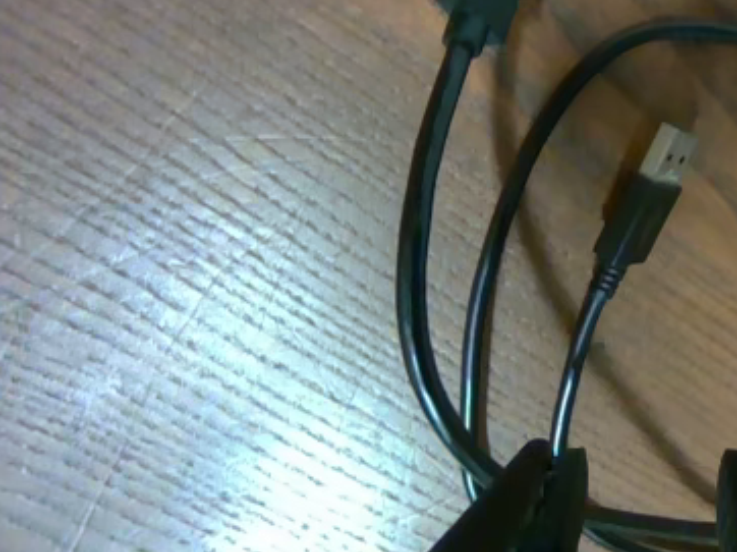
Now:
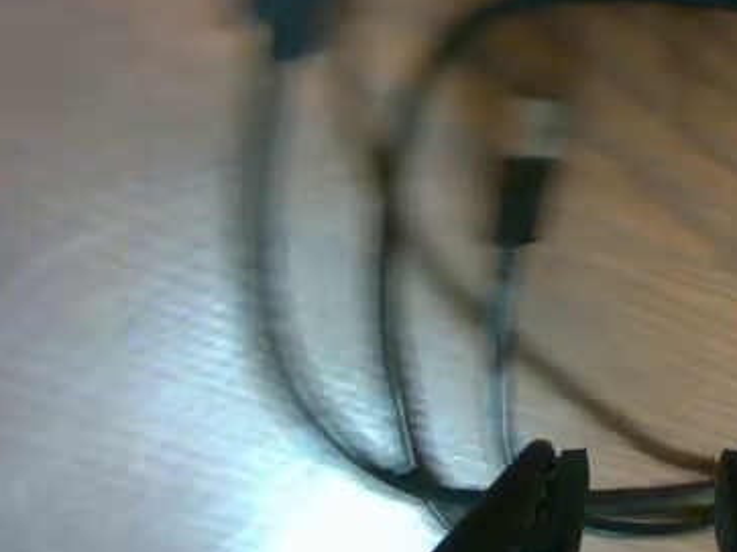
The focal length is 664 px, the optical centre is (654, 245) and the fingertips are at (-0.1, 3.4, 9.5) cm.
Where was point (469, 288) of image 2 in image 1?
[566, 293]
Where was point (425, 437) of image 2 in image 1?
[492, 426]
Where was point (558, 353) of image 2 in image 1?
[636, 375]
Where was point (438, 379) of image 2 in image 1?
[516, 374]
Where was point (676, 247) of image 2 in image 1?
out of view
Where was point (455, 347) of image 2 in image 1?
[538, 347]
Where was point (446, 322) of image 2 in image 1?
[537, 321]
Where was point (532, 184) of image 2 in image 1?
[659, 209]
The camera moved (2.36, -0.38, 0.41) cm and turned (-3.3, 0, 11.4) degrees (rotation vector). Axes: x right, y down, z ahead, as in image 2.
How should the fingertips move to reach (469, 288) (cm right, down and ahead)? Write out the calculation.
Match in image 1: (566, 293)
Lens distortion: small
Corrected for the turn = (566, 293) rotated by (3.3, 0, -11.4) degrees = (574, 271)
Shift in x = 574 - 469 = 105 px
Pixels from centre = 574 - 654 = -80 px
Depth = (focal length × move right - pixels from centre × move ahead) / shift = (664 × 2.36 - (-80) × 0.41) / 105 = (1567.04 - (-32.8)) / 105 = 1599.84 / 105 = 15.2 cm
Right of the camera = (x - centre x) × depth / focal length = (469 - 654) × 15.2 / 664 = -4.2 cm
Down from the camera = (y - centre y) × depth / focal length = (288 - 245) × 15.2 / 664 = 1.0 cm
From the fingertips = (right, down, depth) - fingertips = (-4.2, 1.0, 15.2) - (-0.1, 3.4, 9.5) = (-4.1, -2.4, 5.7) cm
Between the fingers? no
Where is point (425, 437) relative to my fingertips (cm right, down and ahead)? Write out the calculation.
Match in image 1: (492, 426)
Lens distortion: small
Corrected for the turn = (492, 426) rotated by (3.3, 0, -11.4) degrees = (529, 414)
Shift in x = 529 - 425 = 104 px
Pixels from centre = 529 - 654 = -125 px
Depth = (focal length × move right - pixels from centre × move ahead) / shift = (664 × 2.36 - (-125) × 0.41) / 104 = (1567.04 - (-51.25)) / 104 = 1618.29 / 104 = 15.6 cm
Right of the camera = (x - centre x) × depth / focal length = (425 - 654) × 15.6 / 664 = -5.4 cm
Down from the camera = (y - centre y) × depth / focal length = (437 - 245) × 15.6 / 664 = 4.5 cm
From the fingertips = (right, down, depth) - fingertips = (-5.4, 4.5, 15.6) - (-0.1, 3.4, 9.5) = (-5.3, 1.1, 6.1) cm
Between the fingers? no
